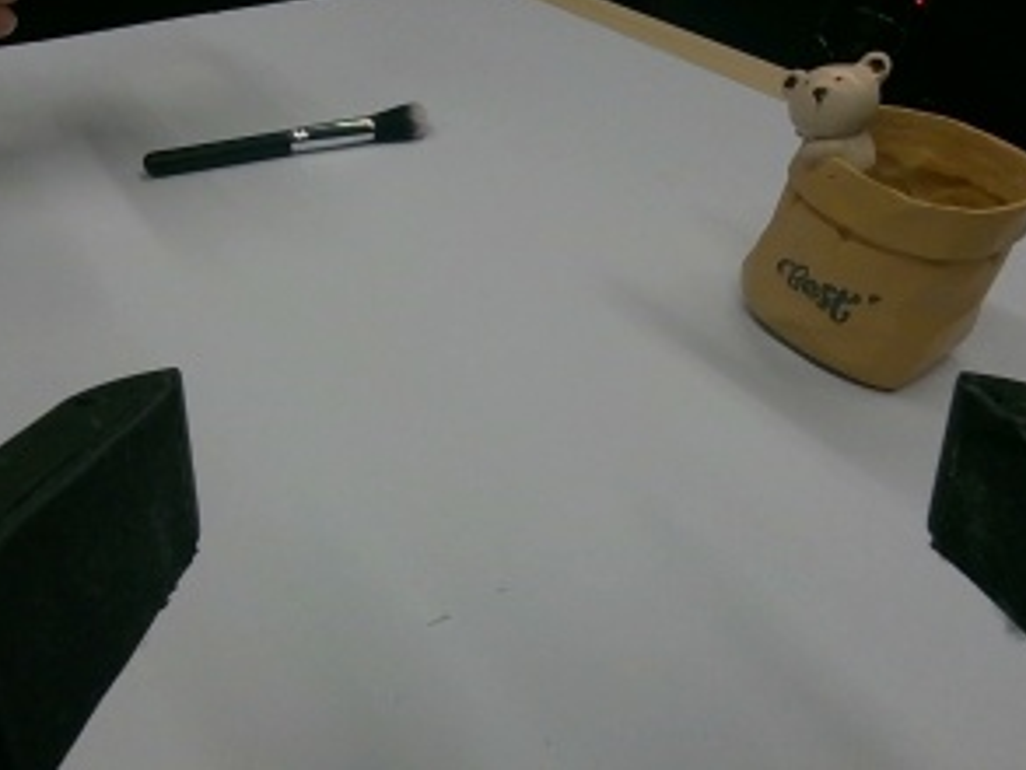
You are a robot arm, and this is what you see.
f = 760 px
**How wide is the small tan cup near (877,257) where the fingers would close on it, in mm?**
Something like 73 millimeters.

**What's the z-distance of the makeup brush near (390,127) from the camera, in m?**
Roughly 0.425 meters from the viewpoint.

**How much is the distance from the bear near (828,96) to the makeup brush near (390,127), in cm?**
About 25.0 centimeters, straight-line.

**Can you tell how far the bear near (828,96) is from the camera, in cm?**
Estimated at 24.1 centimeters.

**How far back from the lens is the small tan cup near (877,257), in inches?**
Looks like 9.7 inches.

